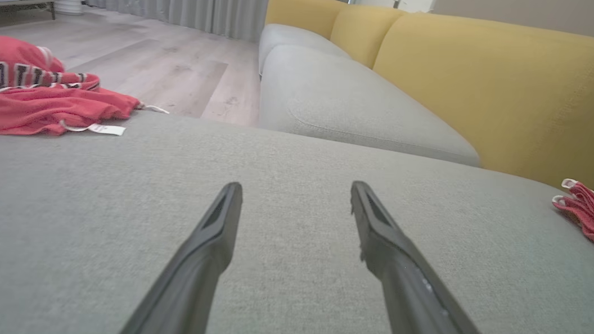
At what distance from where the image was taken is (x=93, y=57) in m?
1.631

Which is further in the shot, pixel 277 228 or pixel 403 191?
pixel 403 191

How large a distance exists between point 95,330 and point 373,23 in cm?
191.1

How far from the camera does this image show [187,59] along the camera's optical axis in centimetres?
206.1

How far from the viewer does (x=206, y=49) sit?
2521 millimetres

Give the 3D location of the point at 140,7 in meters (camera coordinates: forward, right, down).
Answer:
(3.142, -1.833, -1.872)

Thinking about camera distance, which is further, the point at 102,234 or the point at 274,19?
the point at 274,19

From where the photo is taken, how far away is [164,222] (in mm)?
214

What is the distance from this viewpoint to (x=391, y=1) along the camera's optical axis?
2200 mm

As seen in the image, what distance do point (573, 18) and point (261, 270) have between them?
1301 millimetres

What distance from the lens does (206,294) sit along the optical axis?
69mm

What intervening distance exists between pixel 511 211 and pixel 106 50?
2.280m

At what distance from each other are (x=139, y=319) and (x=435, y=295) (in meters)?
0.064

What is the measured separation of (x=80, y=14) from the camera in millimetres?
2556

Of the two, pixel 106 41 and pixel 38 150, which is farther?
pixel 106 41

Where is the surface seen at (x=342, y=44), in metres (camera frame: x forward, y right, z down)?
(2.182, 0.367, -0.975)

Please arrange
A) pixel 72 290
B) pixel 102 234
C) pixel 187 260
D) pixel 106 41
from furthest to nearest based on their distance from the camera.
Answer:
1. pixel 106 41
2. pixel 102 234
3. pixel 72 290
4. pixel 187 260

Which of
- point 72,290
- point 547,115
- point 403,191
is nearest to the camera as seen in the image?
point 72,290

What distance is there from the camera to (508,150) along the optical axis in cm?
70.6

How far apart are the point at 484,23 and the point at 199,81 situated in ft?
4.788

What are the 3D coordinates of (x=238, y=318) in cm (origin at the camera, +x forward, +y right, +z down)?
(16.8, -3.6, 9.4)

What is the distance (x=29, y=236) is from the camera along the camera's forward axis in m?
0.178

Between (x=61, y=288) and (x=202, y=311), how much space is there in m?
0.153
